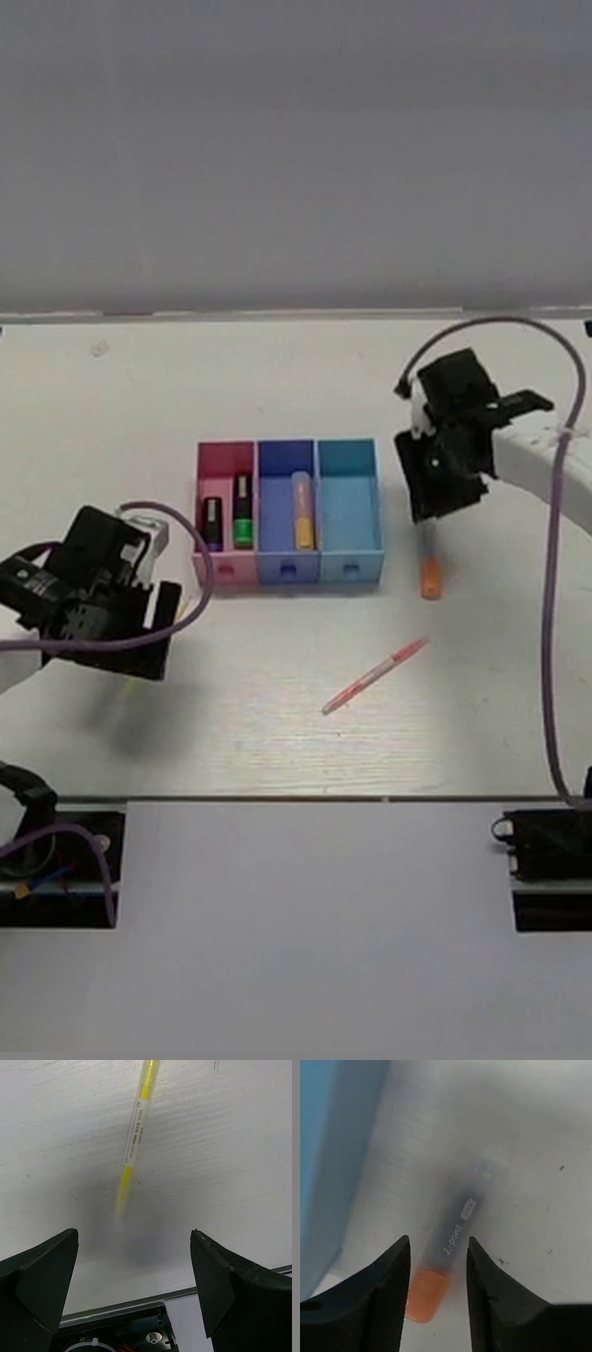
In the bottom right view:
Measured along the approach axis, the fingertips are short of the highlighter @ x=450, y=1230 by 4.0 centimeters.
